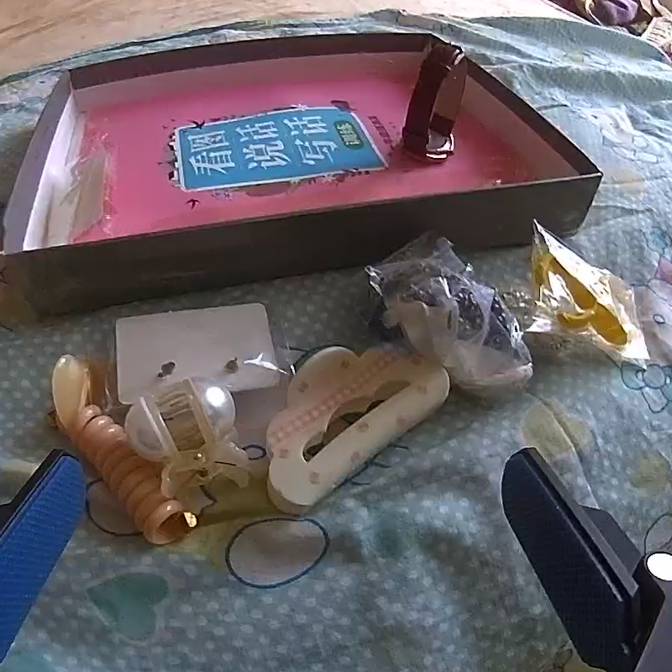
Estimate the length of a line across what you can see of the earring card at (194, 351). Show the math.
Actual size ≈ 6.5 cm
Edge pixels: (116, 361), (273, 343)
Size in pixels = √((273 − 116)² + (361 − 343)²) = 158 px
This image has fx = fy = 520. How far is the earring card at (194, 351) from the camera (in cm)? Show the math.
Depth = focal length × actual size / size in pixels = 520 × 6.5 / 158 = 21.4 cm
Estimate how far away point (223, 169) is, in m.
0.292
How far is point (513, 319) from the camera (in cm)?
19.8
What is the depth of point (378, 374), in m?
0.184
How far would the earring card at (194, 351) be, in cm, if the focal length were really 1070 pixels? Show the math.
Depth = focal length × actual size / size in pixels = 1070 × 6.5 / 158 = 44.0 cm
